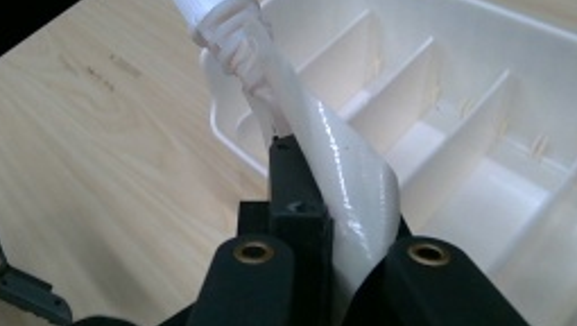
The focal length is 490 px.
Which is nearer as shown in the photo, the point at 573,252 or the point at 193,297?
the point at 573,252

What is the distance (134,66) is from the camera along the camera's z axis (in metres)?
0.442

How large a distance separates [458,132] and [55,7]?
1.980 ft

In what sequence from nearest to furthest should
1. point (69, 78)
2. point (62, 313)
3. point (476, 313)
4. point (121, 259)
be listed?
point (476, 313) → point (62, 313) → point (121, 259) → point (69, 78)

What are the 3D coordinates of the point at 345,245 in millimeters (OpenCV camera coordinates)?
(9, 13, 81)

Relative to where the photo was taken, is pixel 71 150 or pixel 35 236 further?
pixel 71 150

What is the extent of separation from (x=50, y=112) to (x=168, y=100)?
11.4 centimetres

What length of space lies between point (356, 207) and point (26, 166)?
0.388 metres

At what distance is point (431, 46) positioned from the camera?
305 mm

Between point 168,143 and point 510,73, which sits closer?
point 510,73

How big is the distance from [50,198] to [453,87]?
0.305 metres

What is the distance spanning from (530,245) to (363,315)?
239mm

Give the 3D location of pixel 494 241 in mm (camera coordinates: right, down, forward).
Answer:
(117, 44, 289)

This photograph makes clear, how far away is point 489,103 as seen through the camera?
281 millimetres

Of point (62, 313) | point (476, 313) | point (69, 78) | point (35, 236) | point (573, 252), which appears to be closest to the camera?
point (476, 313)

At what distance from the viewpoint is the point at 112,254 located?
33.3 cm

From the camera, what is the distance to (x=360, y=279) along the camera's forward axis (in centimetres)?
7.9

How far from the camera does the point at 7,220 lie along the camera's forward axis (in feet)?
1.206

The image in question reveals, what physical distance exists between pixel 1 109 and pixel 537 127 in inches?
17.44

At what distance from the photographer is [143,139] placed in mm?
388

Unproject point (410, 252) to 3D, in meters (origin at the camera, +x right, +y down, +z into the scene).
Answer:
(0.017, 0.013, 0.072)

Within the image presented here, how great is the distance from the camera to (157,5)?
0.492 m

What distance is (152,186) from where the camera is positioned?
1.181 ft
